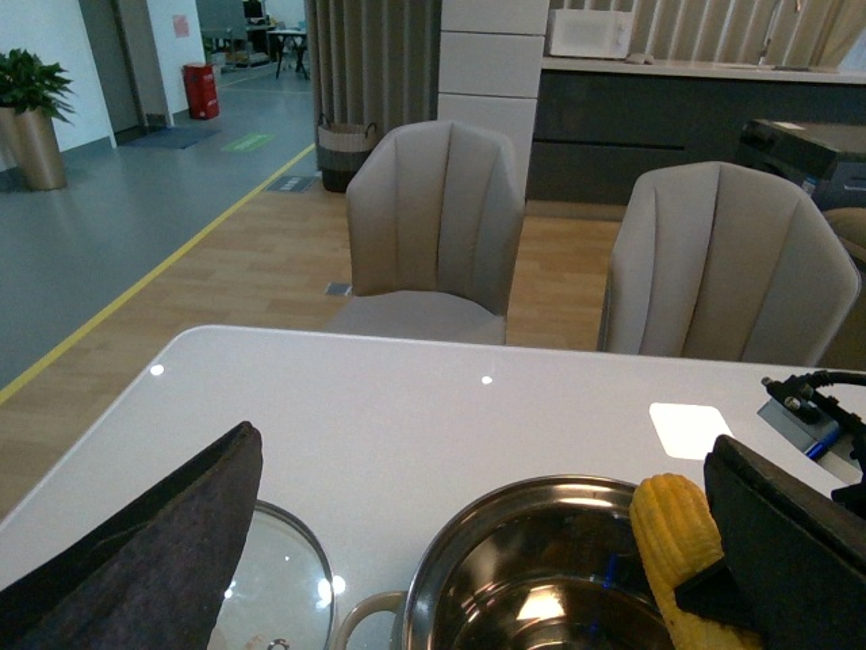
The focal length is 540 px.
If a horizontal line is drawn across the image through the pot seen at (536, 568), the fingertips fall above it.
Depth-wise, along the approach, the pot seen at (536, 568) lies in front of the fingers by 169 mm.
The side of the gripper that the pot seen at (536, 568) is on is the right.
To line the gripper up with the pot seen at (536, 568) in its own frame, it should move 65 mm to the right and 265 mm down.
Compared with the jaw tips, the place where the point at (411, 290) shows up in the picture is higher.
